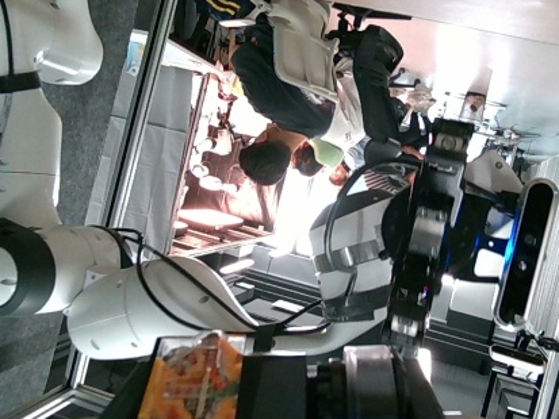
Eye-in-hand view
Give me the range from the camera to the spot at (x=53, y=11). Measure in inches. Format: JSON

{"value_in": 27.9}

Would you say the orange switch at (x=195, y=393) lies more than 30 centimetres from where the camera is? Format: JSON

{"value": false}

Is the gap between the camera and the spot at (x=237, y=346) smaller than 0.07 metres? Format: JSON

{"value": false}

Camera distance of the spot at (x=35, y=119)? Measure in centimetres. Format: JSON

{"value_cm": 63.0}

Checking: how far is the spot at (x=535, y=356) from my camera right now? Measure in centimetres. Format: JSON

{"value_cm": 115.9}

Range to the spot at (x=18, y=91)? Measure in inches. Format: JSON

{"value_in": 24.3}

